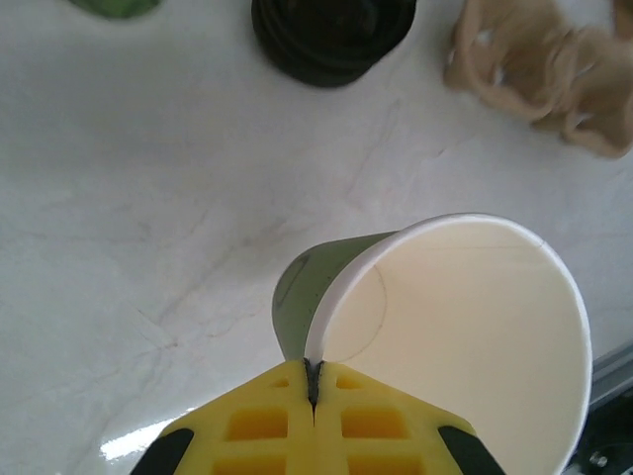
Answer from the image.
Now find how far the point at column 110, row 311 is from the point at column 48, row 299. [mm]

Just about 32 mm.

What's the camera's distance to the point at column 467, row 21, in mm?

It's roughly 271 mm from the lens.

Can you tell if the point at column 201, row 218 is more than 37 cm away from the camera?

no

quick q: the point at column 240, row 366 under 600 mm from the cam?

yes

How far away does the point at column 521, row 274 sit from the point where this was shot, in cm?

Close to 12.0 cm.

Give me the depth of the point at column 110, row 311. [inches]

Estimated at 8.8 in.

